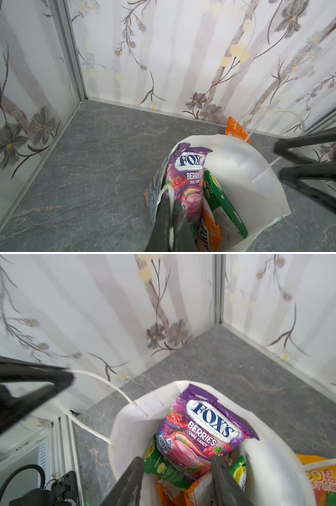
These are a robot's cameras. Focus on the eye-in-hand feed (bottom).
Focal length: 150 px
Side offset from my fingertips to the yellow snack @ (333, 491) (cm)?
The side offset from the fingertips to the yellow snack @ (333, 491) works out to 28.2 centimetres to the right.
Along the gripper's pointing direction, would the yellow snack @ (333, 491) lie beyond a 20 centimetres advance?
no
